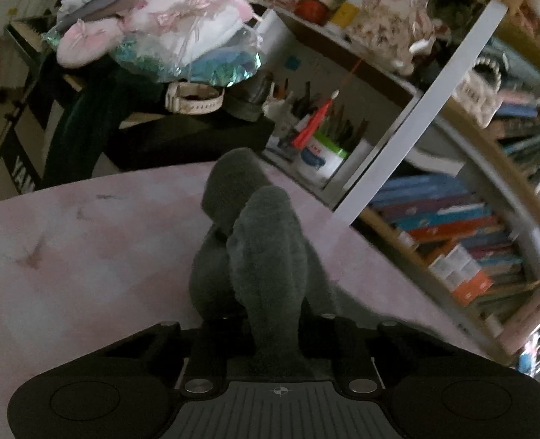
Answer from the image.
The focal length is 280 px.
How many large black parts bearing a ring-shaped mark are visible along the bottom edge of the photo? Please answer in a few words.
Two black parts
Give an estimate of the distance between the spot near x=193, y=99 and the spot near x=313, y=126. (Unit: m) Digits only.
0.245
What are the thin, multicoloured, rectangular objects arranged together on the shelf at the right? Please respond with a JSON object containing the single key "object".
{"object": "books"}
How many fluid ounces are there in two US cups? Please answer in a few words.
16 US fluid ounces
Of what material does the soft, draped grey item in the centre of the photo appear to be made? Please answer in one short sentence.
It appears to be made of fabric.
